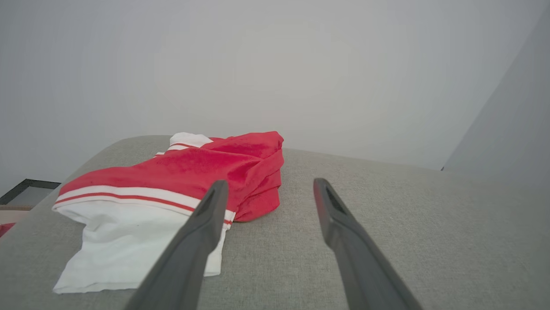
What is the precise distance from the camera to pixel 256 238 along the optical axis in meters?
0.245

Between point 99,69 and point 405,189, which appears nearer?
point 405,189

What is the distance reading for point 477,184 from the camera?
1.339 ft

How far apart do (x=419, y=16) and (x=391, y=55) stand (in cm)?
9.3

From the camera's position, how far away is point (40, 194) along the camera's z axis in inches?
27.13

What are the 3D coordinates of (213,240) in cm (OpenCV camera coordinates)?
(-2.4, 3.3, 8.3)

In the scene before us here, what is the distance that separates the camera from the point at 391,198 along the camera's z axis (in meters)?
0.332

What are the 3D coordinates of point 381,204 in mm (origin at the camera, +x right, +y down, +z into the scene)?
(155, 72, 318)

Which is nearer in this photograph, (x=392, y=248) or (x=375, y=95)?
(x=392, y=248)

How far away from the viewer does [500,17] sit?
46.3cm

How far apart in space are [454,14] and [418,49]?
0.327ft

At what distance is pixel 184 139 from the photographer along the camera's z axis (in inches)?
13.33

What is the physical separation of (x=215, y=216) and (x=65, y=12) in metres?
0.652

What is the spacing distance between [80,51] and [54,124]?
0.255 meters

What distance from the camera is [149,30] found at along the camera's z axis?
458mm

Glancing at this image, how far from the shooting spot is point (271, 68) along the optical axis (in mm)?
503
